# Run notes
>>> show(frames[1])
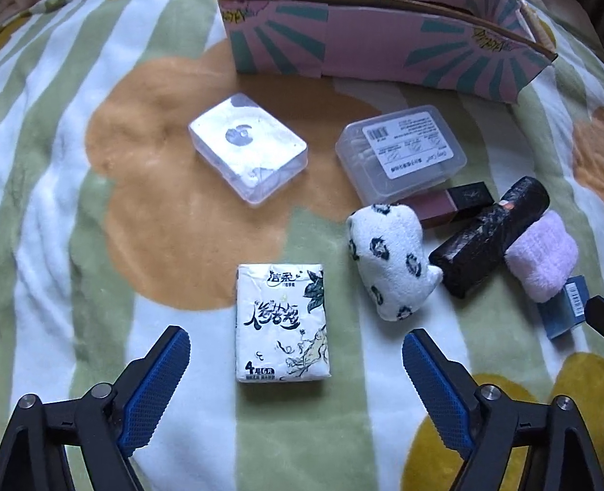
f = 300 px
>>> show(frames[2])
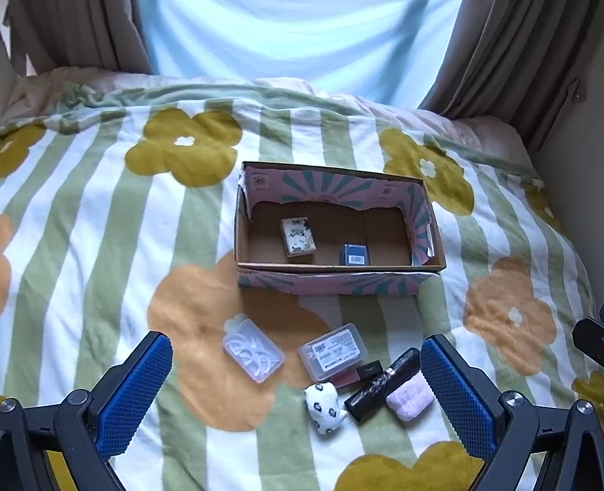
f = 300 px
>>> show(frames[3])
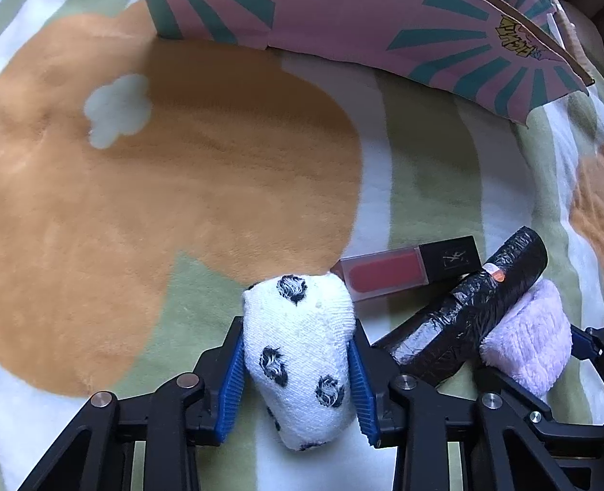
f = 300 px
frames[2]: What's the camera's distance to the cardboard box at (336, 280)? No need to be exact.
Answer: ~43 centimetres
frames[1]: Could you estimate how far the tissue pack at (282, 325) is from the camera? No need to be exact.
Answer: ~14 centimetres
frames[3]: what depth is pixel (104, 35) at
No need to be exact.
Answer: ~13 centimetres
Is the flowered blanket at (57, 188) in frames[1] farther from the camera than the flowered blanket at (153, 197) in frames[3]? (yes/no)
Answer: Yes
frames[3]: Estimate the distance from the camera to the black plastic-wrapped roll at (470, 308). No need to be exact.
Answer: ~13 centimetres
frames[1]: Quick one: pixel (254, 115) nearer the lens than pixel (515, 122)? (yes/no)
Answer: Yes
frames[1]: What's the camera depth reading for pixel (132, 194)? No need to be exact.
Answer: ~19 centimetres
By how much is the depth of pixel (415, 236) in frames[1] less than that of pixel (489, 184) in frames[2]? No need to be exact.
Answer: 50 centimetres
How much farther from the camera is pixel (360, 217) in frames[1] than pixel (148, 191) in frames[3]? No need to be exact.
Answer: 5 centimetres
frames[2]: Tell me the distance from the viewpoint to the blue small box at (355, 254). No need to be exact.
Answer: ~48 centimetres
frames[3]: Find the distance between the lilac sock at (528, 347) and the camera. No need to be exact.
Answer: ~11 centimetres
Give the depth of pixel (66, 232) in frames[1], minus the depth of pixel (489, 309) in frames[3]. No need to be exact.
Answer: 4 centimetres
